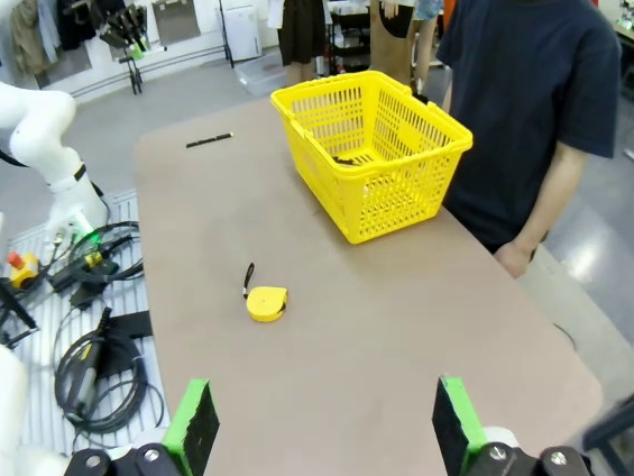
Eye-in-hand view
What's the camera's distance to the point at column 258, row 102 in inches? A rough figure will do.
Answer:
48in
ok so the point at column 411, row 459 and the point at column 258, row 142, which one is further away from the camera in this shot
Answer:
The point at column 258, row 142
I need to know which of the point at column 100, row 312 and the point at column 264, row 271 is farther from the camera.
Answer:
The point at column 100, row 312
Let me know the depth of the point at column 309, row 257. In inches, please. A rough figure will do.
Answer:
28in
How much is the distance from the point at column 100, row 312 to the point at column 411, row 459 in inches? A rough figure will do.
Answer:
29in
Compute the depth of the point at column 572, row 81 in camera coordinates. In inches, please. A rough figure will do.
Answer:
24in
